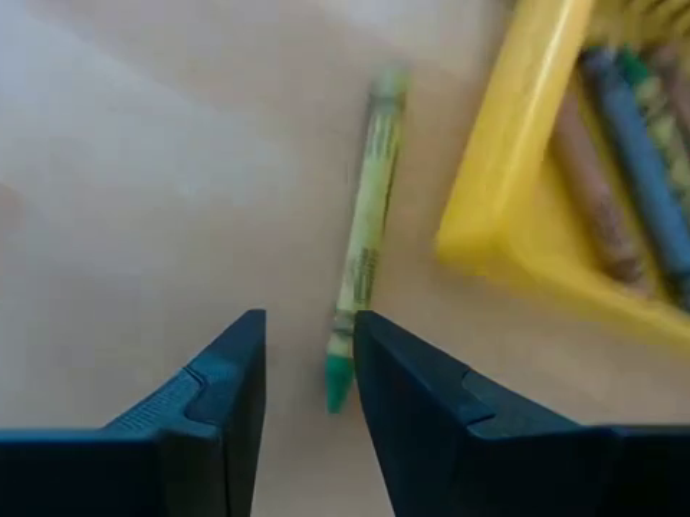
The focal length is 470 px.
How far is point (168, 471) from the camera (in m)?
0.035
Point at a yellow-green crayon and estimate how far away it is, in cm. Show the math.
Location: (365, 246)
Edge pixels: (333, 413), (392, 70)
Size in the image = √((392 − 333)² + (413 − 70)²) = 348 px
Real size ≈ 9.8 cm
Depth = focal length × real size / size in the image = 470 × 9.8 / 348 = 13.2 cm
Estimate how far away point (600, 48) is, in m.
0.133
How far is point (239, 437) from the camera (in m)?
0.065
